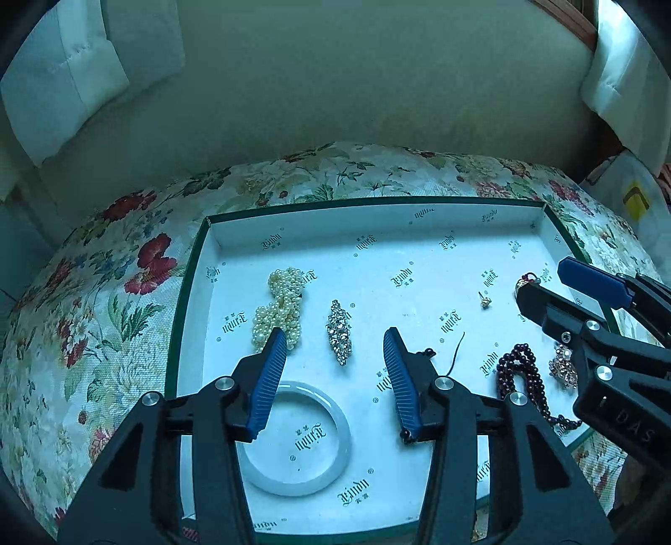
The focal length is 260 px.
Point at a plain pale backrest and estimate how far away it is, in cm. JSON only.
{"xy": [357, 75], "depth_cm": 29.4}
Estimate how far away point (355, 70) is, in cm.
28.7
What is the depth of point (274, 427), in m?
0.13
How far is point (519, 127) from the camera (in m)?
0.37
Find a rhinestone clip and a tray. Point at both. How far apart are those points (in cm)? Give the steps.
Rhinestone clip: pixel (339, 330), depth ≈ 15.7 cm
Tray: pixel (196, 268), depth ≈ 16.2 cm
Difference in the image plane ≈ 10.6 cm
Depth difference = 16.2 − 15.7 = 0.5 cm
Distance = √(difference in the image plane² + depth difference²) = √(10.6² + 0.5²) = 10.6 cm
